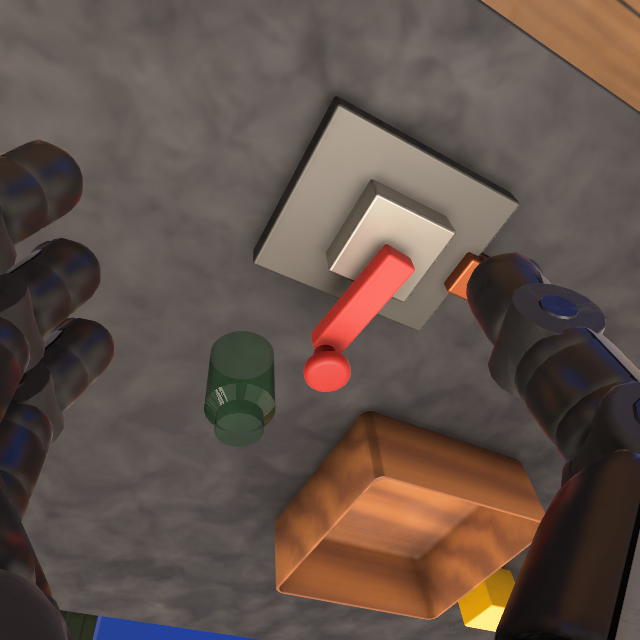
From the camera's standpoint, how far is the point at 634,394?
93 mm

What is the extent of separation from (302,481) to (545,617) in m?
0.461

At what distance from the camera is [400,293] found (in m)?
0.337

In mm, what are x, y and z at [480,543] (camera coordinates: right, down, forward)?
(155, 216, 526)

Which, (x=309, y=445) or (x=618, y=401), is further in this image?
(x=309, y=445)

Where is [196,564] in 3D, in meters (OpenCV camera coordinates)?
(-0.131, 0.260, 0.578)

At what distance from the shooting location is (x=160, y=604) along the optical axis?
62.2 centimetres

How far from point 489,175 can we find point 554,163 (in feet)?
0.134

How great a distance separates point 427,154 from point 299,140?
0.074 m

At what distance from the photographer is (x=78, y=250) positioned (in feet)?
0.408

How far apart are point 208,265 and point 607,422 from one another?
0.995ft

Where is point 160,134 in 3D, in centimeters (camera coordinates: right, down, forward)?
(-9.0, -10.5, 30.8)

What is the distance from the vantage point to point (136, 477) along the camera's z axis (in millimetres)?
485

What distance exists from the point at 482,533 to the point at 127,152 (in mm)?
459

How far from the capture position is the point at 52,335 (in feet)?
0.442

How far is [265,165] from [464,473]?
297 mm

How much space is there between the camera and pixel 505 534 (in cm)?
50.2

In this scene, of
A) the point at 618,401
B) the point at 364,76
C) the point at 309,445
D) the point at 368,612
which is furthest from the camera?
the point at 368,612

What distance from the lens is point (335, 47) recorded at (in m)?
0.289

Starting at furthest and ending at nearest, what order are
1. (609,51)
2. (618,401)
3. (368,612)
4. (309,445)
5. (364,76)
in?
(609,51) > (368,612) > (309,445) > (364,76) > (618,401)

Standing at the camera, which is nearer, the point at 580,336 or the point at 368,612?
the point at 580,336

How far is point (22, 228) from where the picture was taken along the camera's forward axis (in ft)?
0.334
